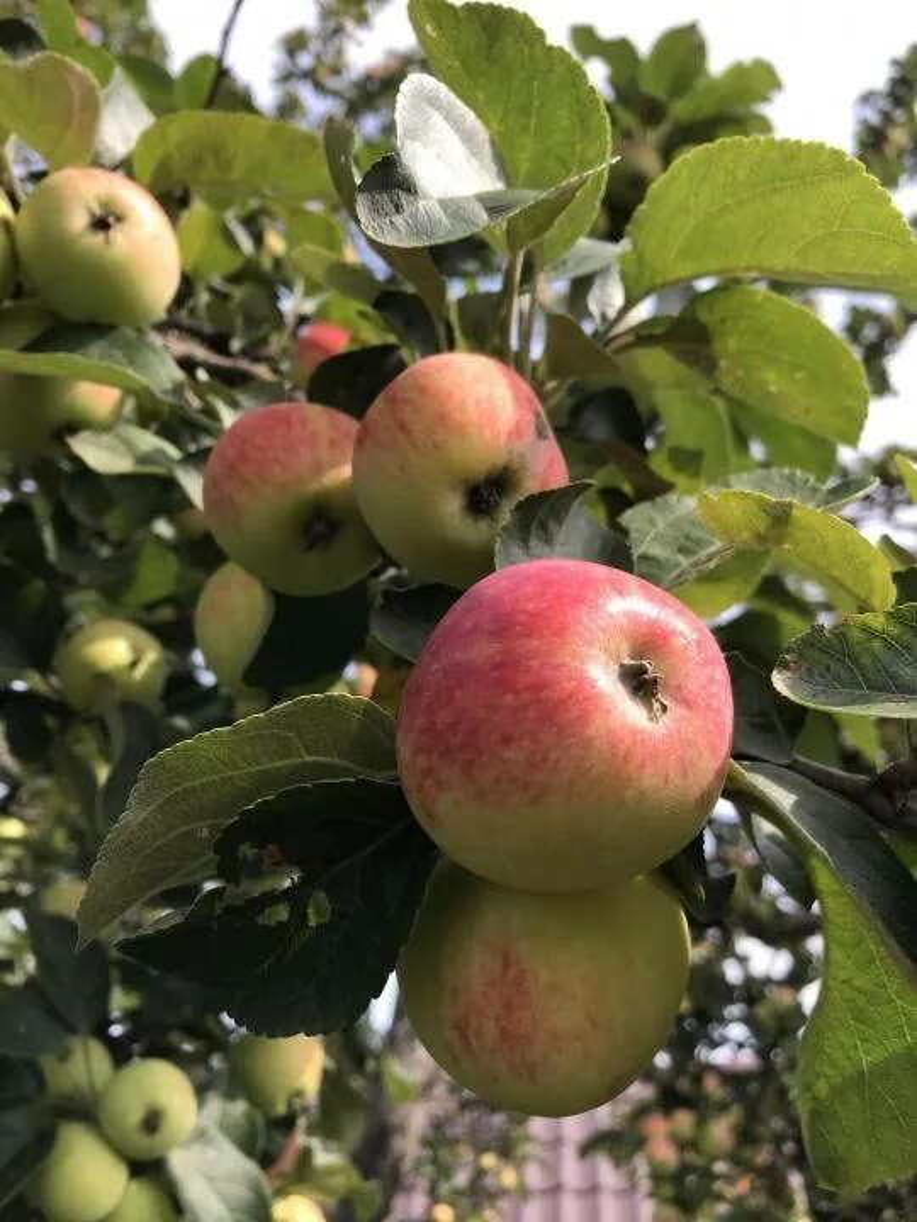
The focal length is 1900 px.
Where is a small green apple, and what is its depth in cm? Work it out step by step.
Pixel: (99, 248)
Edge pixels: (33, 192), (167, 308)
Apparent size = √((167 − 33)² + (308 − 192)²) = 177 px
Real size ≈ 5.2 cm
Distance from the camera = focal length × real size / apparent size = 1900 × 5.2 / 177 = 55.8 cm
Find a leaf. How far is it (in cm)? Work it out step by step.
Pixel: (223, 790)
Edge pixels: (80, 908), (369, 701)
Apparent size = √((369 − 80)² + (908 − 701)²) = 355 px
Real size ≈ 7.5 cm
Distance from the camera = focal length × real size / apparent size = 1900 × 7.5 / 355 = 40.1 cm
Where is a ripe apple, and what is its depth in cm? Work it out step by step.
Pixel: (564, 727)
Edge pixels: (425, 829), (703, 625)
Apparent size = √((703 − 425)² + (829 − 625)²) = 345 px
Real size ≈ 6.7 cm
Distance from the camera = focal length × real size / apparent size = 1900 × 6.7 / 345 = 36.9 cm
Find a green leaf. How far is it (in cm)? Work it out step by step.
Pixel: (308, 910)
Edge pixels: (219, 995), (406, 805)
Apparent size = √((406 − 219)² + (995 − 805)²) = 267 px
Real size ≈ 5.8 cm
Distance from the camera = focal length × real size / apparent size = 1900 × 5.8 / 267 = 41.3 cm
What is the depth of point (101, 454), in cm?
57.1
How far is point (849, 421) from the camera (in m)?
0.533
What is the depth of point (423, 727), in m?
0.376
